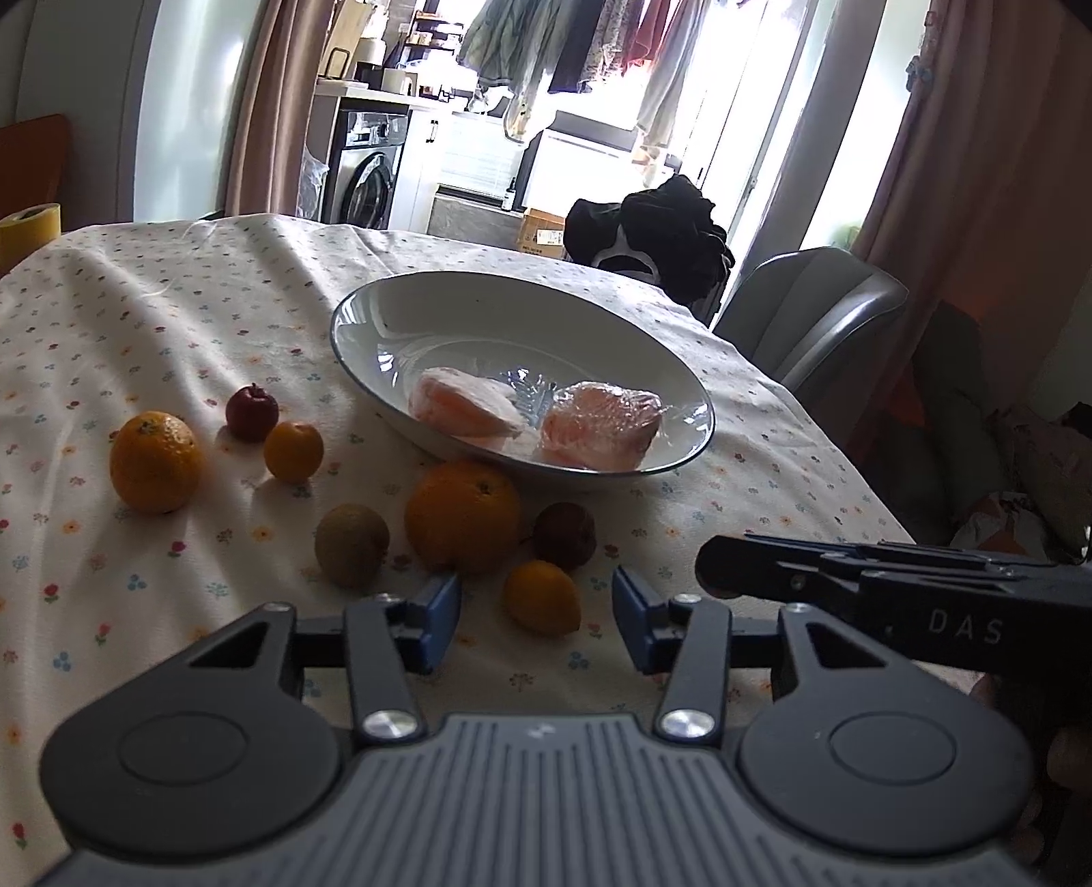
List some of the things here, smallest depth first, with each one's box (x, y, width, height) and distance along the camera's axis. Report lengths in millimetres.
orange: [109, 411, 94, 103], 142 mm
small orange fruit: [502, 560, 79, 77], 164 mm
orange: [404, 460, 116, 114], 166 mm
wrapped pink meat: [408, 367, 118, 72], 177 mm
orange: [263, 422, 61, 62], 183 mm
wrapped pink meat: [540, 382, 124, 90], 203 mm
white bowl: [330, 272, 385, 208], 329 mm
gray chair: [713, 247, 195, 199], 863 mm
black bag: [564, 175, 171, 131], 1165 mm
hanging shirt: [580, 0, 64, 83], 1413 mm
washing machine: [321, 110, 87, 119], 1520 mm
hanging shirt: [459, 0, 118, 143], 1571 mm
hanging shirt: [549, 0, 56, 93], 1603 mm
hanging shirt: [635, 0, 77, 186], 1664 mm
cardboard box: [517, 209, 48, 50], 2327 mm

